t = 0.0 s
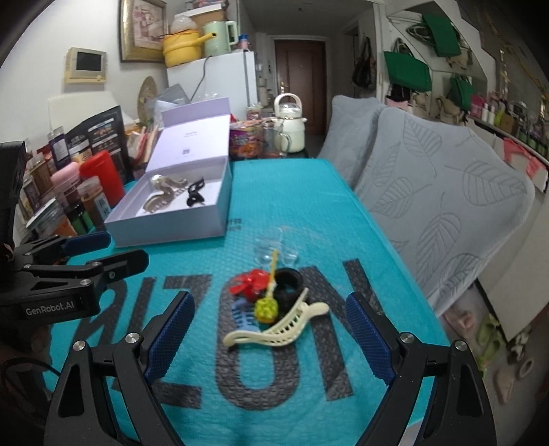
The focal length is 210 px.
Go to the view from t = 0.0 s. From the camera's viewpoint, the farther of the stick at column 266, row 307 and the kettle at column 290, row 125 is the kettle.
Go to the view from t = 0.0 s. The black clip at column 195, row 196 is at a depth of 40.9cm.
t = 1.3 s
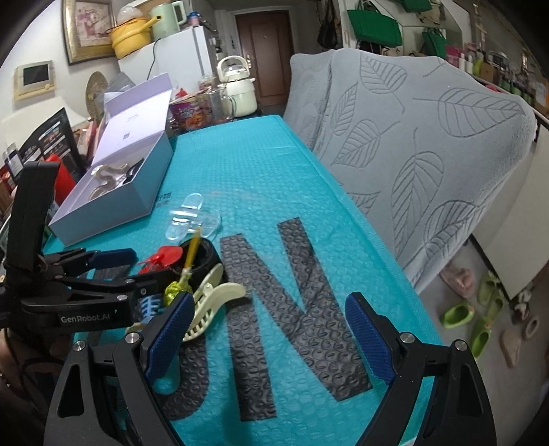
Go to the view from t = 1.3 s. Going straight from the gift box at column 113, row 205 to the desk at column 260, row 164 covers 22.9cm.
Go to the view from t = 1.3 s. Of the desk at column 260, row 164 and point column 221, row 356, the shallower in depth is point column 221, row 356.
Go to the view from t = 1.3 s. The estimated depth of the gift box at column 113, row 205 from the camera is 24.0cm.
